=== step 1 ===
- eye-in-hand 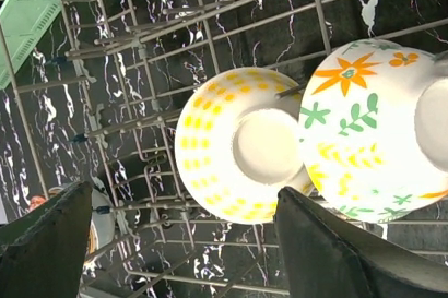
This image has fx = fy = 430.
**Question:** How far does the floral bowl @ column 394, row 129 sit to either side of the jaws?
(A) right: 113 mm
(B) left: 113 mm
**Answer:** (A)

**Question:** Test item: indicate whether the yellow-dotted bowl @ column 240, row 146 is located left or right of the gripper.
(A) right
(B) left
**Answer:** (A)

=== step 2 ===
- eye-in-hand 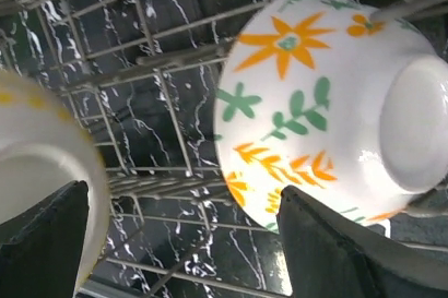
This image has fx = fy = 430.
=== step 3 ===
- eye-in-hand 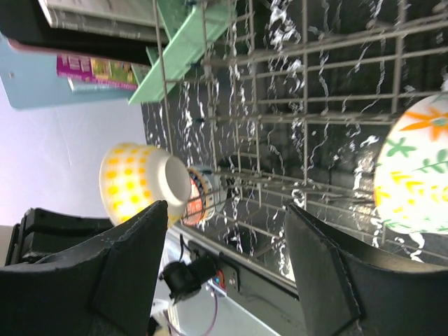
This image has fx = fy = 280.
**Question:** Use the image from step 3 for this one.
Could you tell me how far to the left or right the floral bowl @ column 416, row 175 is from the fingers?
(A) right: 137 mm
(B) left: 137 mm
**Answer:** (A)

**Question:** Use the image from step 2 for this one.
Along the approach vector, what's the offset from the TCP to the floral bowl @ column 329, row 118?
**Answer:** 26 mm

